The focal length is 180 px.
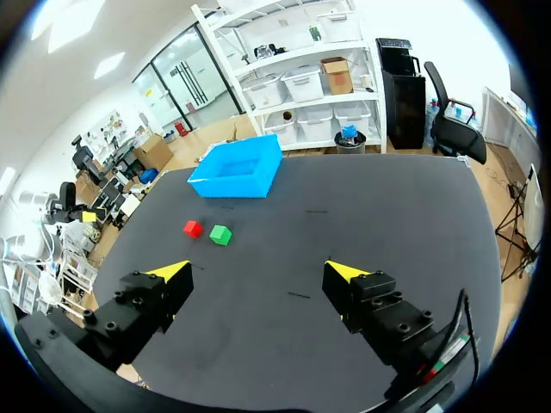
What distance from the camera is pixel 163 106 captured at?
351.5 cm

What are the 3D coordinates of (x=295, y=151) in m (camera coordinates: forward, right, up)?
(1.708, 0.292, 0.477)

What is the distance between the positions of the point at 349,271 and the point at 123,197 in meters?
3.055

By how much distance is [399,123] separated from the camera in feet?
3.724

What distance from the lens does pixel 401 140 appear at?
4.053ft

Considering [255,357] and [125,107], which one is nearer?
[255,357]

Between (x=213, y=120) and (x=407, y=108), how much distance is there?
12.173 ft

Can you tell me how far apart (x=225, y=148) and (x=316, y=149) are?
49.95 inches

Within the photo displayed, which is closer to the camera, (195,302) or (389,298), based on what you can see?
(389,298)

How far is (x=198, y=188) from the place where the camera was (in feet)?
1.577

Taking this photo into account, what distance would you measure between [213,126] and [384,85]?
123.88 inches

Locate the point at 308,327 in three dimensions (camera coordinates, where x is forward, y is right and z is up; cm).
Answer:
(20.5, 6.0, -17.7)

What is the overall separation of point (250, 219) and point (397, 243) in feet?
0.957

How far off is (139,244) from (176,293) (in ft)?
1.814

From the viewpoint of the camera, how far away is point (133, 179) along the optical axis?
313.9 cm

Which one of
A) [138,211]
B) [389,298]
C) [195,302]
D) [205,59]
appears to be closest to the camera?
[389,298]

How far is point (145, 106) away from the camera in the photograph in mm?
3514

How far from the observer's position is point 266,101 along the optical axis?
1.330 meters

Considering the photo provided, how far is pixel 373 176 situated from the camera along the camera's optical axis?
1.104 feet

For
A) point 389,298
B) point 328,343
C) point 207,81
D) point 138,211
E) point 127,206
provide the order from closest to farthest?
1. point 389,298
2. point 328,343
3. point 138,211
4. point 127,206
5. point 207,81

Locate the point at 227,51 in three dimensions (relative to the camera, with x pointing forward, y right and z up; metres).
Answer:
(2.334, -0.662, 2.629)

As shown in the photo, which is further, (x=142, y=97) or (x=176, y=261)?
(x=142, y=97)

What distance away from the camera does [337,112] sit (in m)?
1.358
